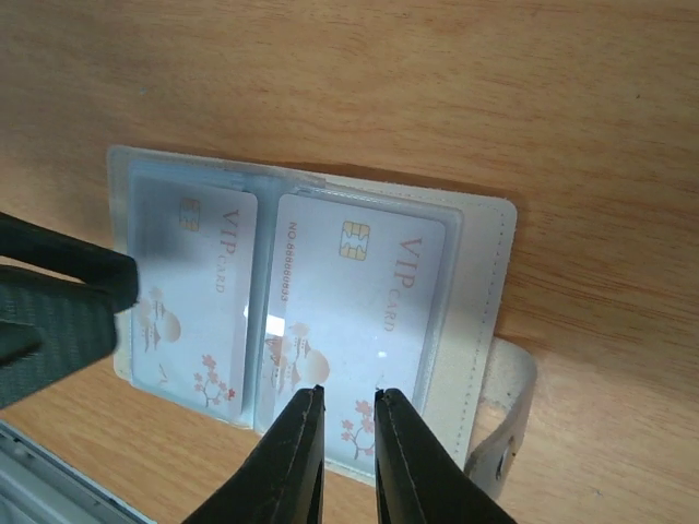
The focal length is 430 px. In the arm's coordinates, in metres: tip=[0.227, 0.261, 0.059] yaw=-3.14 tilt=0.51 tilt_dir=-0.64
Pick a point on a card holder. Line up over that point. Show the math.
Card holder: at (289, 278)
Spot straight below the gripper: (405, 348)
Error right in the image ~ -0.040 m
Error up in the image ~ 0.020 m
Image right, in the arm's axes = (cos(yaw), sin(yaw)) = (cos(-3.14), sin(-3.14)) = (-1.000, -0.002)
Image up, in the arm's axes = (-sin(yaw), cos(yaw)) = (0.002, -1.000)
Move = error right * image right + error up * image up = -0.040 * (-1.000, -0.002) + 0.020 * (0.002, -1.000) = (0.040, -0.020) m
Goal = tip + move = (0.227, 0.261) + (0.040, -0.020) = (0.267, 0.241) m
Distance to move = sqrt(0.040**2 + (-0.020)**2) = 0.045 m
Lined up before the move (within 0.02 m)? 0.045 >= 0.02, so no
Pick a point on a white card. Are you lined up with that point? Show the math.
White card: at (355, 270)
Spot straight below the gripper: (405, 348)
Error right in the image ~ -0.017 m
Error up in the image ~ 0.024 m
Image right, in the arm's axes = (cos(yaw), sin(yaw)) = (cos(-3.14), sin(-3.14)) = (-1.000, -0.002)
Image up, in the arm's axes = (-sin(yaw), cos(yaw)) = (0.002, -1.000)
Move = error right * image right + error up * image up = -0.017 * (-1.000, -0.002) + 0.024 * (0.002, -1.000) = (0.017, -0.024) m
Goal = tip + move = (0.227, 0.261) + (0.017, -0.024) = (0.244, 0.237) m
Distance to move = sqrt(0.017**2 + (-0.024)**2) = 0.029 m
Lined up (within 0.02 m)? 0.029 >= 0.02, so no
